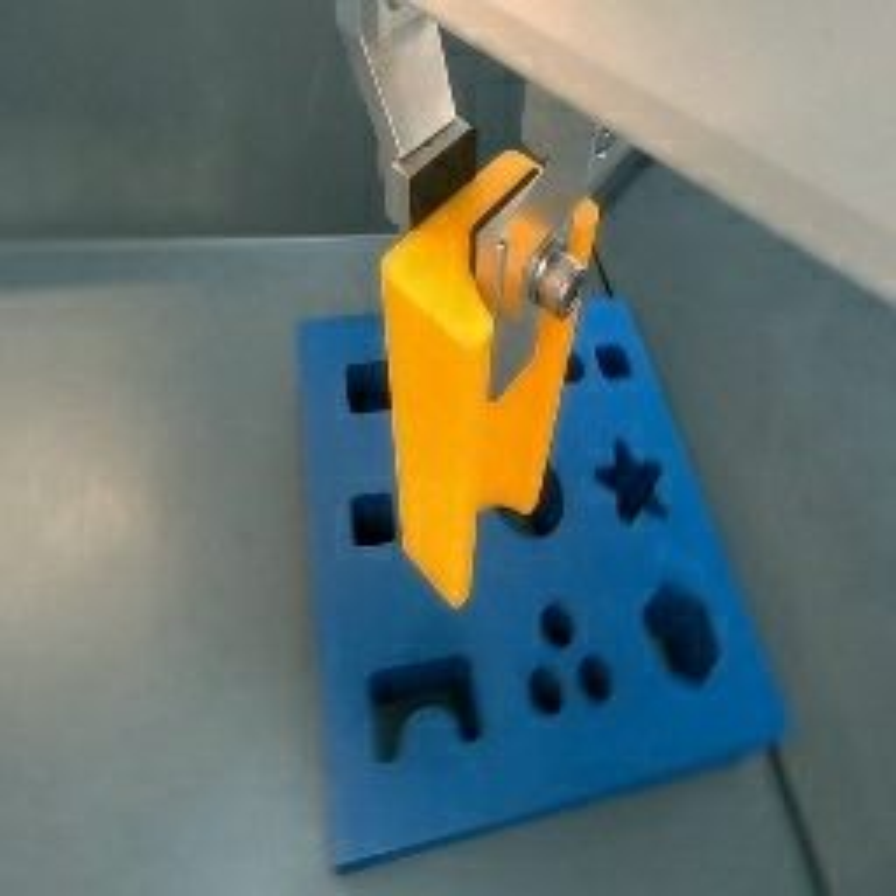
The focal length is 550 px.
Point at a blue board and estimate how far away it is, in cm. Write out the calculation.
Location: (603, 642)
Endpoints: (313, 596), (725, 566)
Span in pixels = sqrt((725 - 313)**2 + (596 - 566)**2) = 413 px
True span ~ 22.6 cm
Depth = focal length * true span / span in pixels = 550 * 22.6 / 413 = 30.1 cm
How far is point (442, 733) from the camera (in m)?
0.249
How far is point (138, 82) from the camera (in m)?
0.359
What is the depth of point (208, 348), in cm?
38.5
